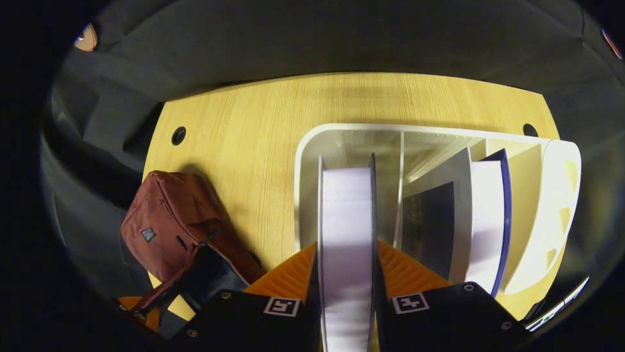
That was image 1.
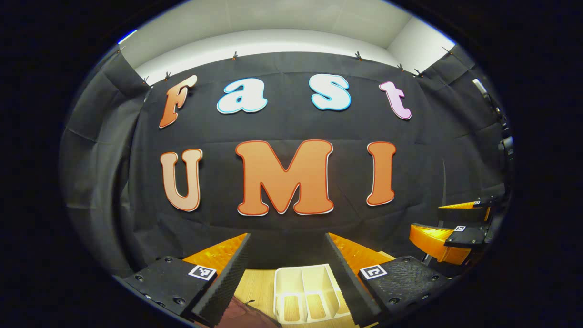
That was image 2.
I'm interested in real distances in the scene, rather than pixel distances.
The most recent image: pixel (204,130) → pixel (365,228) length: 863 millimetres
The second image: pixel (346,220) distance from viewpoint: 570 millimetres
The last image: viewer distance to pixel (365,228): 584 millimetres
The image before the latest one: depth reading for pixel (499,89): 281 millimetres
